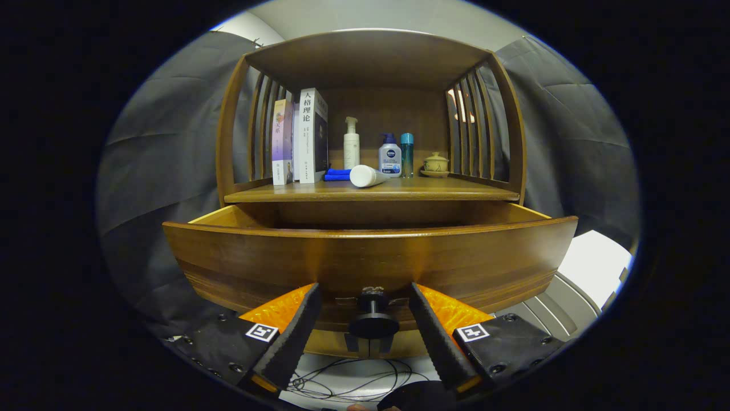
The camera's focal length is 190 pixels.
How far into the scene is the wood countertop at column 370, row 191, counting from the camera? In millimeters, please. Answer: 262
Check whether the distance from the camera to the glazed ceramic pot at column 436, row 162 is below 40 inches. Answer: yep
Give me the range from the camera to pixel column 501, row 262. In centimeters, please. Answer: 13.9
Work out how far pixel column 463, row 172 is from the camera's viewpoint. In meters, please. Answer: 0.473
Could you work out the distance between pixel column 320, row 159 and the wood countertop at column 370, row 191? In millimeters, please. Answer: 249
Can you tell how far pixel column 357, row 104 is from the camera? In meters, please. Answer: 0.515
